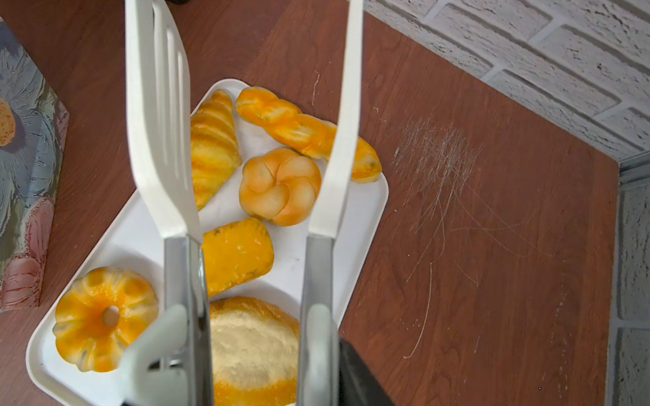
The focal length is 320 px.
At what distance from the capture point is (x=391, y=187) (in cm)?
46.4

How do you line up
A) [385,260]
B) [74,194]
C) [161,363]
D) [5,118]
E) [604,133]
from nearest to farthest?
[161,363]
[5,118]
[74,194]
[385,260]
[604,133]

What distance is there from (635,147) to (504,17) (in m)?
0.306

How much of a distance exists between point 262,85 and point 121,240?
26.0cm

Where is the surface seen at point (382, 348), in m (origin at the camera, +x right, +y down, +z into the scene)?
(0.060, 0.154, 0.402)

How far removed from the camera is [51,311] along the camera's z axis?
10.79 inches

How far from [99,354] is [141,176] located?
26.6 cm

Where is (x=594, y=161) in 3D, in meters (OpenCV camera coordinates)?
(0.423, -0.066, 0.618)

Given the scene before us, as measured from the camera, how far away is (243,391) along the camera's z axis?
278 mm

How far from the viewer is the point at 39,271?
0.276 meters

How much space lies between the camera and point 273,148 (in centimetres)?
40.7

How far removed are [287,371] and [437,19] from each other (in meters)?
0.507

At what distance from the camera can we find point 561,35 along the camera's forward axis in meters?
0.505

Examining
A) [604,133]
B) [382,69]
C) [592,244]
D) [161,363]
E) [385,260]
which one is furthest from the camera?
[604,133]

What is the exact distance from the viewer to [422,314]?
433 millimetres

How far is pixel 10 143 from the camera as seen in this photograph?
0.223 m

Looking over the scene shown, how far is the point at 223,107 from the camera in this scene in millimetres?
367

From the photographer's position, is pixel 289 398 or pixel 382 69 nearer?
pixel 289 398

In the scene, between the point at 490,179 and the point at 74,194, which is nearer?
the point at 74,194

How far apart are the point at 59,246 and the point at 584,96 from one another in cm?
74.4

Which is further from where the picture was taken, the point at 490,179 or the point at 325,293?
the point at 490,179

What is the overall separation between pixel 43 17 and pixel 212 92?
9.51 inches

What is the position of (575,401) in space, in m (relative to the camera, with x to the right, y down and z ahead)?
(0.293, 0.221, 0.479)
